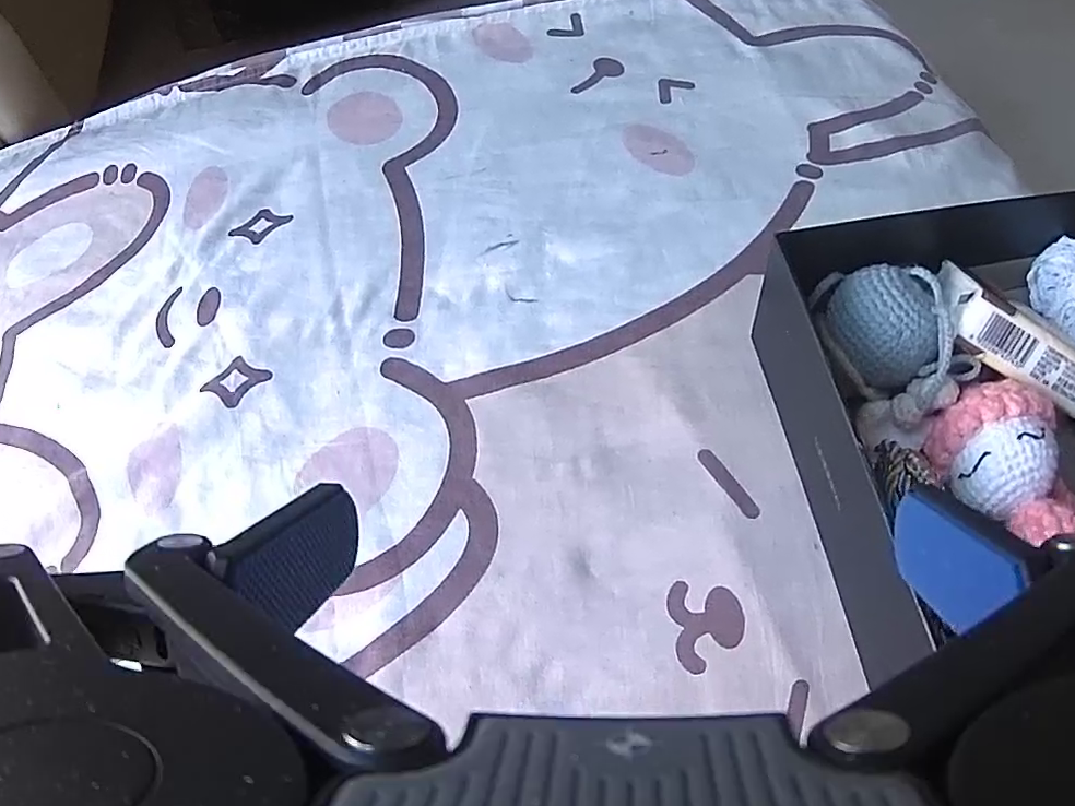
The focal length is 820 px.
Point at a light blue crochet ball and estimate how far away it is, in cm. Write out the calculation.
Pixel: (879, 316)
Opposite edges: (844, 277), (926, 367)
Span in pixels = √((926 − 844)² + (367 − 277)²) = 122 px
True span ≈ 5.0 cm
Depth = focal length × true span / span in pixels = 820 × 5.0 / 122 = 33.6 cm
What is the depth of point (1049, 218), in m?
0.346
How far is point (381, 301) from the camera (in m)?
0.381
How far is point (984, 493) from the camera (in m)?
0.279
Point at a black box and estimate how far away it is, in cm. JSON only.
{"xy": [995, 232], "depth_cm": 34.4}
